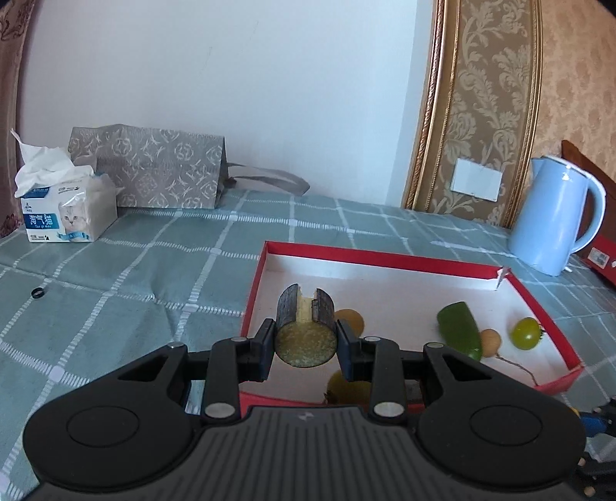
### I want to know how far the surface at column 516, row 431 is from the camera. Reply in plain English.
I'd estimate 4.2 centimeters.

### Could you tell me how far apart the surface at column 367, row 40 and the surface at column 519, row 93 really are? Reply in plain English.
46.8 centimeters

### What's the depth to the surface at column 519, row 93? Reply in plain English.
Roughly 55.3 centimeters from the viewpoint.

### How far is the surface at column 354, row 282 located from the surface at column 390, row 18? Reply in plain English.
Somewhere around 71.3 centimeters.

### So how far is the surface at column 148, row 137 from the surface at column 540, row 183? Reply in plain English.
Around 72.7 centimeters.

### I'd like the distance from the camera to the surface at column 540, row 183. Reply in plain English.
Close to 42.7 centimeters.

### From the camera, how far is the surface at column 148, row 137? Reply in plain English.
Somewhere near 37.6 centimeters.

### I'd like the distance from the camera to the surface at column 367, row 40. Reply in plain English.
The surface at column 367, row 40 sits about 57.2 centimeters away.

